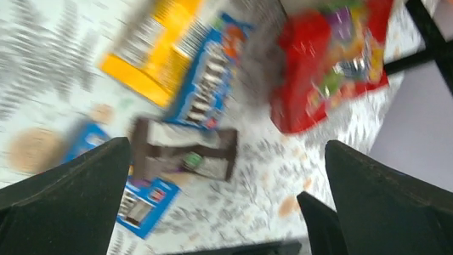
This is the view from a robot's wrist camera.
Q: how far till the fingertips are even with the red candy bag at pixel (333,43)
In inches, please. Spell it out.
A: seven inches
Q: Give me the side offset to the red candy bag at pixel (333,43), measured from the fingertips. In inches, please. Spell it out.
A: four inches to the right
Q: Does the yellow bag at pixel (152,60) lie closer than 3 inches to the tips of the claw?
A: no
